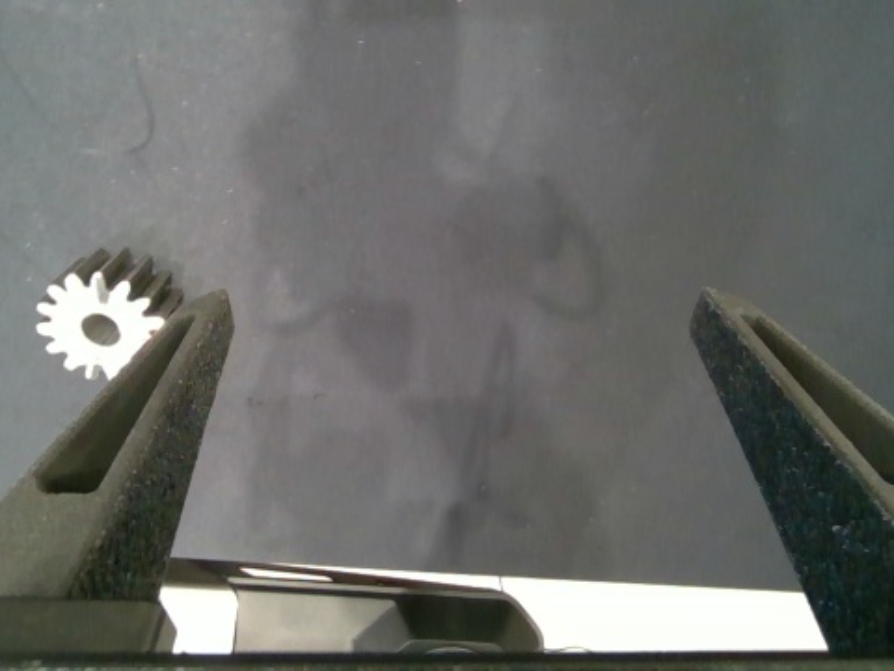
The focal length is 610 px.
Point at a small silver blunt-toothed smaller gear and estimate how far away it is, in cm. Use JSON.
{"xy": [110, 301], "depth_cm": 24.0}
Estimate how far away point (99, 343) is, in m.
0.252
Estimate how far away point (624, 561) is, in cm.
37.3
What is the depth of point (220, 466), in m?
0.322
